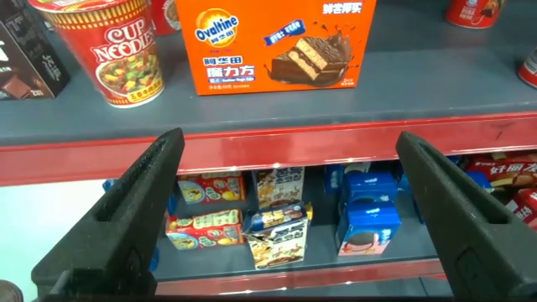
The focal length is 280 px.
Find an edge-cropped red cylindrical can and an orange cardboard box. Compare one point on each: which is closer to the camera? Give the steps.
Edge-cropped red cylindrical can: at (529, 67), depth ~ 30.5 cm
Orange cardboard box: at (277, 45), depth ~ 26.4 cm
Comparison: 26.4 < 30.5
Answer: orange cardboard box
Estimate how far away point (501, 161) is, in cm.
63.6
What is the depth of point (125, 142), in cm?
26.4
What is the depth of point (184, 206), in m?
0.670
